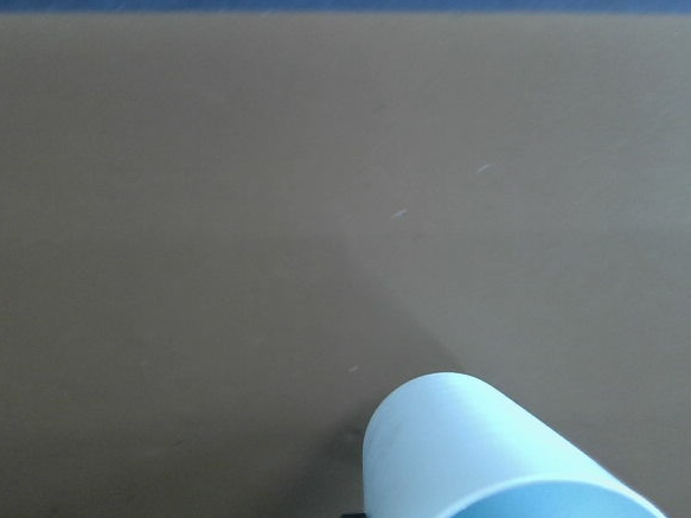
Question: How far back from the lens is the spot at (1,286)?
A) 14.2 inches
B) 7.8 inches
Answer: B

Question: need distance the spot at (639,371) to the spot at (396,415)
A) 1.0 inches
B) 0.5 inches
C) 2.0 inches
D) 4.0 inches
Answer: D

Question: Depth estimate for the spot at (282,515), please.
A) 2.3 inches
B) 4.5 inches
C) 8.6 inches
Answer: C

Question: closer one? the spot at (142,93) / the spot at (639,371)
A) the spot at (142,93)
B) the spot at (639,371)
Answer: A

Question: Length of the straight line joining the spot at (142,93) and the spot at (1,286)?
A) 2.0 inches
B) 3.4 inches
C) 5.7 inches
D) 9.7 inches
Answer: B

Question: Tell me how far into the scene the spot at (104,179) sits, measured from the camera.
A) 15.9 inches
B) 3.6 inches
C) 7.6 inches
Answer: C

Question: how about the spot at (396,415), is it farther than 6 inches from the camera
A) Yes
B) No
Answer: A

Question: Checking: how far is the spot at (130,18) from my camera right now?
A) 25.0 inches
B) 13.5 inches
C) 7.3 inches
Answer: C

